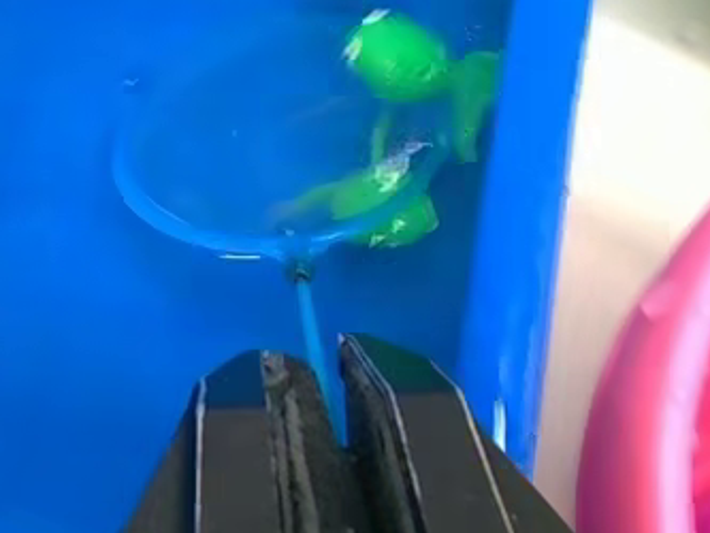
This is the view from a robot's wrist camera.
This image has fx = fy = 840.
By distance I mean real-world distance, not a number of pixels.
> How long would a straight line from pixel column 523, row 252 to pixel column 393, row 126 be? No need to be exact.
7 cm
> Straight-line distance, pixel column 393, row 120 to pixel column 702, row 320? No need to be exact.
10 cm
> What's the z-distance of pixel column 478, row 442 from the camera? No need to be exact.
7 cm
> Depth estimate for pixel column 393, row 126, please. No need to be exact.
18 cm
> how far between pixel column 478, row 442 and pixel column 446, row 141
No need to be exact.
11 cm
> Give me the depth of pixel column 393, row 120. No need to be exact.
18 cm
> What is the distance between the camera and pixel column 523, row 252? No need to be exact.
11 cm
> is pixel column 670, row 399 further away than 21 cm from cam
no
